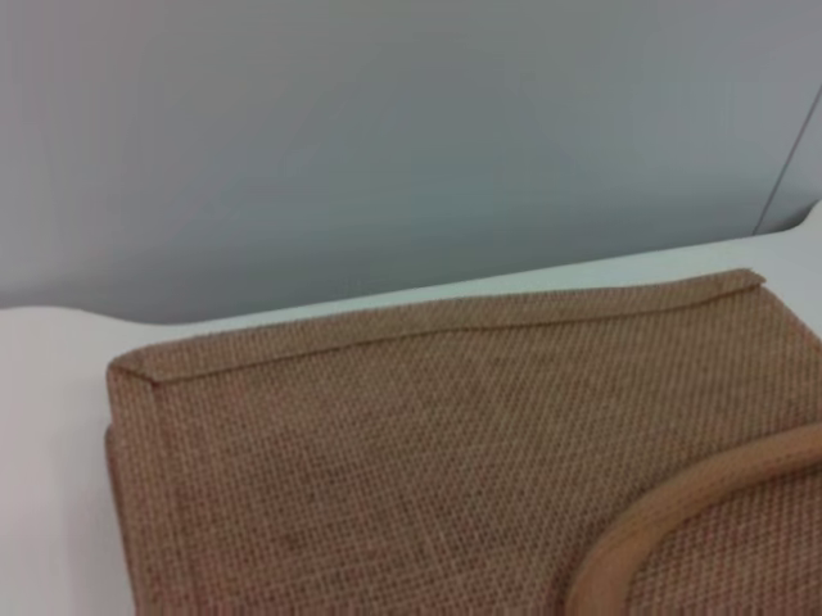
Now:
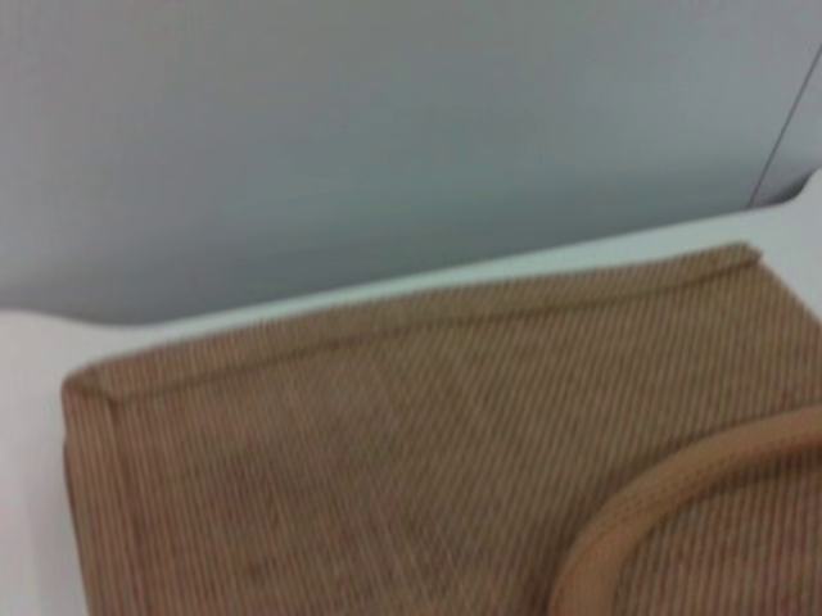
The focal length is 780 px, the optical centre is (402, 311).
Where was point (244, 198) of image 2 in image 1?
[281, 208]
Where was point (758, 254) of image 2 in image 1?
[760, 280]
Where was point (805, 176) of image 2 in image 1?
[809, 206]
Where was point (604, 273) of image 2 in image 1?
[616, 290]
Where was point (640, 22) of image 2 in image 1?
[656, 57]
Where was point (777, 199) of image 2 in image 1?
[782, 226]
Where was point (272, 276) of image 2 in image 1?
[302, 283]
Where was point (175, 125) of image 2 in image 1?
[223, 137]
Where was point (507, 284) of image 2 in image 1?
[526, 296]
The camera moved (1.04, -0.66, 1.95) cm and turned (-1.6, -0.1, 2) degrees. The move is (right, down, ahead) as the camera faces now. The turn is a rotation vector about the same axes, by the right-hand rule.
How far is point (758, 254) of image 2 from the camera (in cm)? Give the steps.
In image 1: (760, 280)
Lens distortion: small
Corrected for the turn = (760, 280) rotated by (1.6, 0.1, -2) degrees = (761, 246)
Disparity in y = 246 - 254 = -8 px, too small to triangulate
Depth ≈ 34.5 cm
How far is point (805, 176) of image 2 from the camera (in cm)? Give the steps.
In image 1: (809, 206)
Lens distortion: small
Corrected for the turn = (809, 206) rotated by (1.6, 0.1, -2) degrees = (808, 169)
Disparity in y = 169 - 176 = -7 px, too small to triangulate
Depth ≈ 41.8 cm
